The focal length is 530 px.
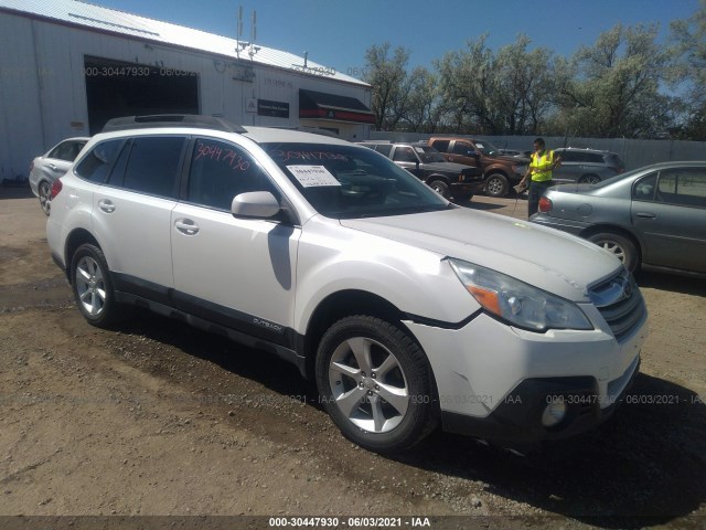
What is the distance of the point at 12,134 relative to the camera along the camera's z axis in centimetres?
1733

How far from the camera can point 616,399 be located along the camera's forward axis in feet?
8.58

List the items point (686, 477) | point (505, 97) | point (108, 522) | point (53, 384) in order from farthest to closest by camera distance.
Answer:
point (505, 97), point (53, 384), point (686, 477), point (108, 522)

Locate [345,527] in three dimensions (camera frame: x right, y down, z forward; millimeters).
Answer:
(-32, 1166, 2371)

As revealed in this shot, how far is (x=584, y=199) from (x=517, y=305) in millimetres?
4922

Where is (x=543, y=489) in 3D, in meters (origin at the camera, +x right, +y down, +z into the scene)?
(0.95, 1.12, 2.65)

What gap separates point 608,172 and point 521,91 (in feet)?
84.1

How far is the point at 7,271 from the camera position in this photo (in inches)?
251

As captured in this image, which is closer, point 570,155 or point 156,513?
point 156,513

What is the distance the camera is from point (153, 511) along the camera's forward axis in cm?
243

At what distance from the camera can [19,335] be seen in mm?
4418

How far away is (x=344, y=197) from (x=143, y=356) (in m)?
2.04

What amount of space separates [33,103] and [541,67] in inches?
1356

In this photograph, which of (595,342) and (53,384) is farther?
(53,384)

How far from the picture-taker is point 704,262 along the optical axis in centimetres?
594

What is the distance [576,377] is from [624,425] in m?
1.20

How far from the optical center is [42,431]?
3.04 meters

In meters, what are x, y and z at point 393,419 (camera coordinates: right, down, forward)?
(0.21, 0.81, 2.79)

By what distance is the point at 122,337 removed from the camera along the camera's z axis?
4.45 metres

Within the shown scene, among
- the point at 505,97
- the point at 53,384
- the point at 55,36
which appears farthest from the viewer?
the point at 505,97

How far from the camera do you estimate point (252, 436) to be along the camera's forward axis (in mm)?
3051

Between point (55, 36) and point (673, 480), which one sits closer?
point (673, 480)

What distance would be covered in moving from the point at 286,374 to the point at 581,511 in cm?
212
